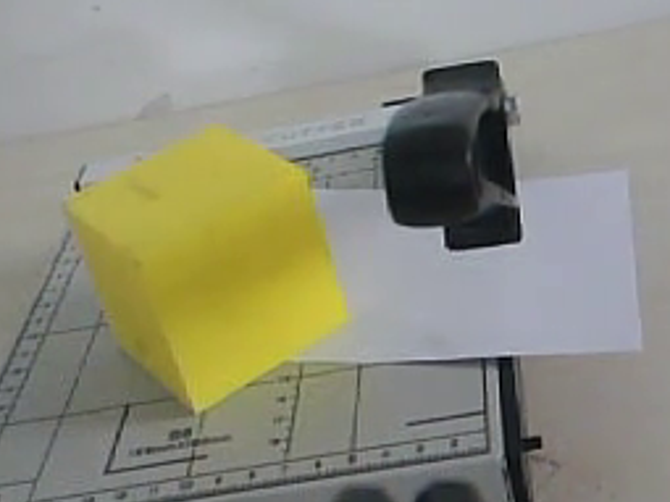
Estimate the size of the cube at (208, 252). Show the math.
Actual size: about 8.2 cm
Endpoints: (158, 152), (267, 368)
Size in pixels = sqrt((267 - 158)^2 + (368 - 152)^2) = 242 px
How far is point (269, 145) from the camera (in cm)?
55.7
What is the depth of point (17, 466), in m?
0.409
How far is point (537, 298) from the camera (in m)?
0.418
